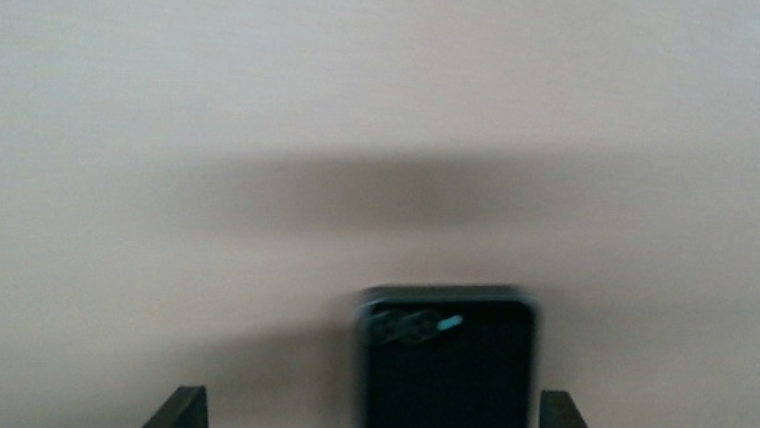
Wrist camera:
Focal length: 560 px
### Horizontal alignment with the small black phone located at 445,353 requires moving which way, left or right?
With the gripper as reference, the small black phone located at 445,353 sits to the right.

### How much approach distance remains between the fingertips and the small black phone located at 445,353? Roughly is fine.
The forward offset of the small black phone located at 445,353 from the gripper's fingertips along the gripper's axis is 2 in.

